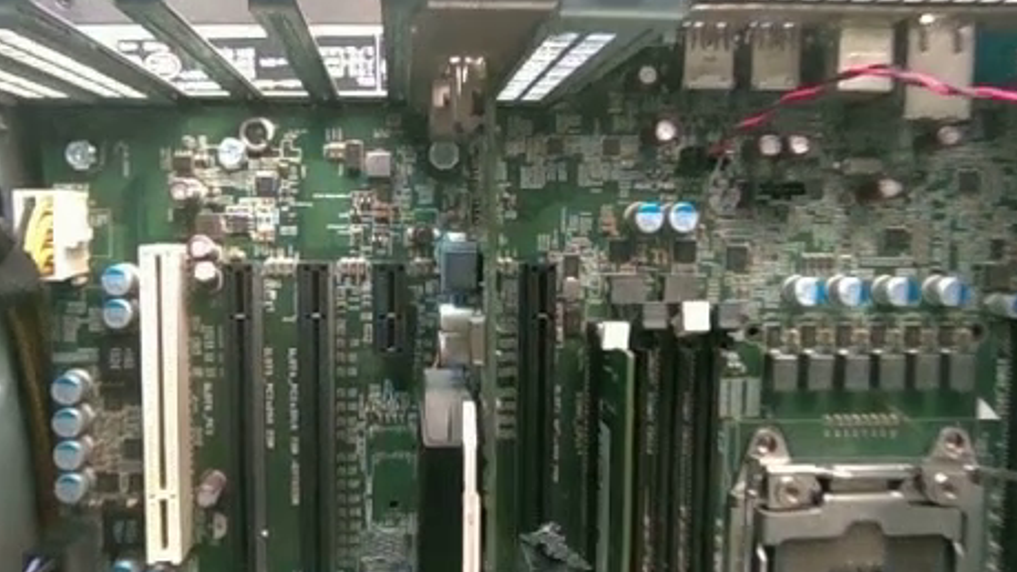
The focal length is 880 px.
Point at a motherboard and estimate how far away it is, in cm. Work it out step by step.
Position in the image: (718, 311)
Endpoints: (61, 479), (1009, 353)
Size in pixels = sqrt((1009 - 61)^2 + (479 - 353)^2) = 956 px
Real size ≈ 27.1 cm
Depth = focal length * real size / size in pixels = 880 * 27.1 / 956 = 24.9 cm
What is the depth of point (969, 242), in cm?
24.8
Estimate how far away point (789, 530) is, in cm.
24.6
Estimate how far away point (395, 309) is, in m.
0.242
